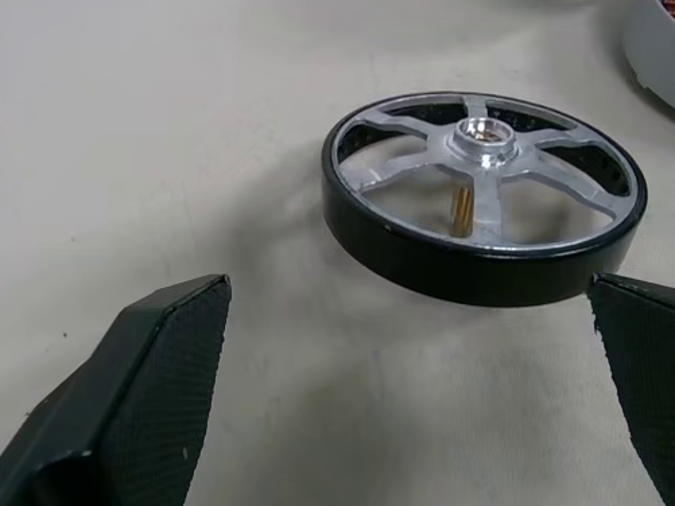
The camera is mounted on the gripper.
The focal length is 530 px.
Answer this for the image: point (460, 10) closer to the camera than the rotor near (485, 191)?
Nope.

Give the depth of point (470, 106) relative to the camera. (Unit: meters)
0.156 m.

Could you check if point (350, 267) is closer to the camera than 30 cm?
Yep.

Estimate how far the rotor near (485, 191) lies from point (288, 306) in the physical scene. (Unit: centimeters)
5.9 cm.

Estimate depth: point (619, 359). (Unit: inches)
3.5 in.

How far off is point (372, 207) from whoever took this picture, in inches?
4.7 in.

